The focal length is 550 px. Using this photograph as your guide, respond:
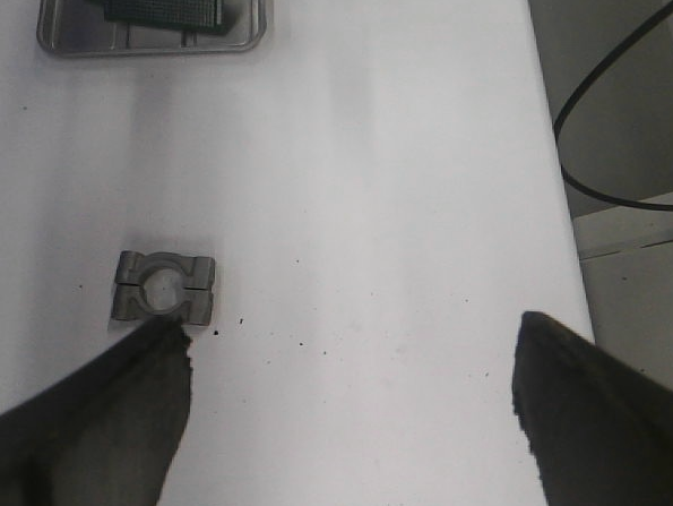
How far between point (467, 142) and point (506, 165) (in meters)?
0.028

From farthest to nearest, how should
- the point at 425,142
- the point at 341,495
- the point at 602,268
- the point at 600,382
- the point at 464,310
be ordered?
the point at 602,268 → the point at 425,142 → the point at 464,310 → the point at 341,495 → the point at 600,382

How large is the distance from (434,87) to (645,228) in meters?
0.493

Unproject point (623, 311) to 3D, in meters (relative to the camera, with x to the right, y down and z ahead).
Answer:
(0.352, 0.072, 0.684)

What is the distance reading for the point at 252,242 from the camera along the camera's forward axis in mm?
333

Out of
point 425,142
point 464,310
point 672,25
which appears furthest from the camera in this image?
point 672,25

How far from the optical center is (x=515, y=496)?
296 mm

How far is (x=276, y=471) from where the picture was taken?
0.985ft

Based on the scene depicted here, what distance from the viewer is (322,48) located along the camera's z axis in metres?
0.370

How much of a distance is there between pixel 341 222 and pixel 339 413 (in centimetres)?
11.0

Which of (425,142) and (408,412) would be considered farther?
(425,142)

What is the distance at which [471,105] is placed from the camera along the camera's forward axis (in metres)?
0.357

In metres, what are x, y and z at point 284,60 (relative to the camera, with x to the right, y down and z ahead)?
(-0.035, -0.129, 0.367)

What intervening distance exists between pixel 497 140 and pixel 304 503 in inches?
9.42

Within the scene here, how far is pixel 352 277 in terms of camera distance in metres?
0.327

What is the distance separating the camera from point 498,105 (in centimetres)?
35.7

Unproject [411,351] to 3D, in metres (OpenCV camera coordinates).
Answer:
(0.042, 0.055, 0.316)

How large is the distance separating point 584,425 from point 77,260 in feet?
1.014

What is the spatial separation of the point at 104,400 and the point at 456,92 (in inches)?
12.80

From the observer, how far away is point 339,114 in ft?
1.169

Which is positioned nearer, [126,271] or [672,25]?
[126,271]

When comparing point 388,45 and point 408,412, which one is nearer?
point 408,412

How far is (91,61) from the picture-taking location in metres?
0.365
